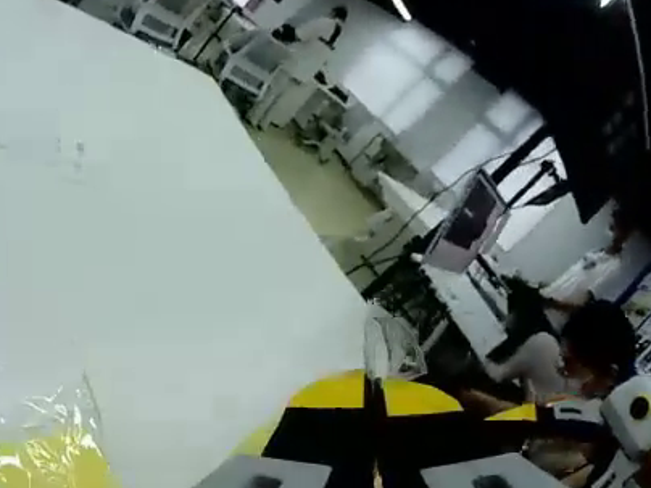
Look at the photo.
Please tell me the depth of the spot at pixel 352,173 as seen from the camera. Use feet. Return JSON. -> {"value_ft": 16.7}
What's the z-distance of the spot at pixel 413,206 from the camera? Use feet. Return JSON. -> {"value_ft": 6.8}
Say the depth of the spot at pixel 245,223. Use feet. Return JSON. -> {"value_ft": 1.8}
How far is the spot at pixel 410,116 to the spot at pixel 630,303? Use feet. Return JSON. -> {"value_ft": 13.1}
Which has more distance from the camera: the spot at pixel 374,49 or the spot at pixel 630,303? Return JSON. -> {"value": "spot at pixel 374,49"}
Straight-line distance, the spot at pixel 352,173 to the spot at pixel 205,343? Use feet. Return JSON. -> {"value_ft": 16.2}
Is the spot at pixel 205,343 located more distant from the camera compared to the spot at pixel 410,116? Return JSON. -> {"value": false}
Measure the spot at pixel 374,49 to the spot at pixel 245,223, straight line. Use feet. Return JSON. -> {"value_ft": 18.4}
